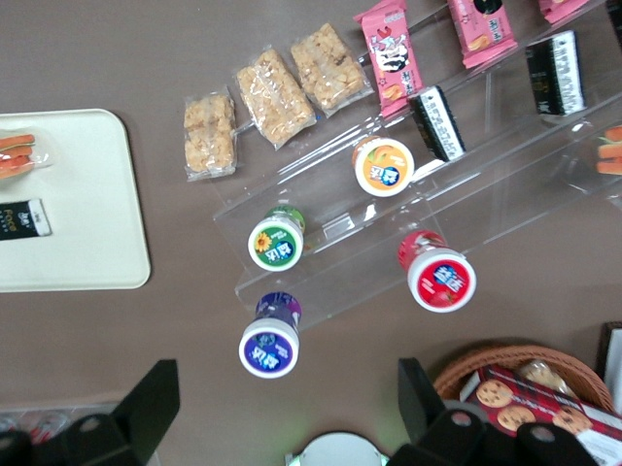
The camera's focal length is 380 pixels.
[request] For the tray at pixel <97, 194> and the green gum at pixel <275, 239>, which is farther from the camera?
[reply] tray
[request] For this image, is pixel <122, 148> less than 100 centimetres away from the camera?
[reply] yes
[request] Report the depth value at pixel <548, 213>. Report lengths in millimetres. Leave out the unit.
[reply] 492
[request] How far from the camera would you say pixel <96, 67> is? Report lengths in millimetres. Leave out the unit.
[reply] 501
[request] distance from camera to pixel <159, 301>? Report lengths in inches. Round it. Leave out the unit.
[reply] 23
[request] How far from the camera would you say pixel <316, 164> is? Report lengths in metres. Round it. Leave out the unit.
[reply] 0.52
